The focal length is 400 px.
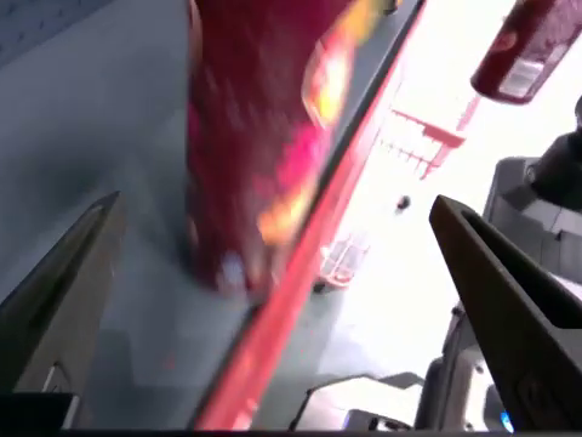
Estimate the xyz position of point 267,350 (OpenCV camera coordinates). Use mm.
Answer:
(-15, 81, 245)

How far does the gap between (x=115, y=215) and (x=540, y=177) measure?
565 mm

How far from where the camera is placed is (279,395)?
3.664ft

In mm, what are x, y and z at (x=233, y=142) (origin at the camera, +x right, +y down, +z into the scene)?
(-24, -31, 166)

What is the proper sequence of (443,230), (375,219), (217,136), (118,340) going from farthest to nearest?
(375,219), (118,340), (217,136), (443,230)

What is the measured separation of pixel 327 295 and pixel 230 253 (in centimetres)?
117.4

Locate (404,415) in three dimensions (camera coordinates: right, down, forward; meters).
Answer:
(0.261, 0.459, 0.950)

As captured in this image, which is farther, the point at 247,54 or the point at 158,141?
the point at 158,141

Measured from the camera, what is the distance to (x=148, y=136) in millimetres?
309

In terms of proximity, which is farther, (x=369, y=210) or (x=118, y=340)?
(x=369, y=210)

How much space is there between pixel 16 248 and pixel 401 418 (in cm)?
94.2

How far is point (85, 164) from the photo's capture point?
0.28 meters

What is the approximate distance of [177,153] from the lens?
30.4 centimetres

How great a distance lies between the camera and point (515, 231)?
0.52 metres

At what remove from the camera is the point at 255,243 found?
20.6 cm

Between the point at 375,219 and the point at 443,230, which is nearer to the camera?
the point at 443,230

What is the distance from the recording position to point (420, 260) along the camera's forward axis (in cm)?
151.3

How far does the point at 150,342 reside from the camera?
0.22 m

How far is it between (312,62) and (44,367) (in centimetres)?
11.9

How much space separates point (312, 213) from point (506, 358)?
20.9cm

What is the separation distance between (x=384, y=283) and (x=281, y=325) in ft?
4.00

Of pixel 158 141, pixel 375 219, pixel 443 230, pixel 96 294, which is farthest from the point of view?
pixel 375 219

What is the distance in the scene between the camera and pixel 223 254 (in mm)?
213
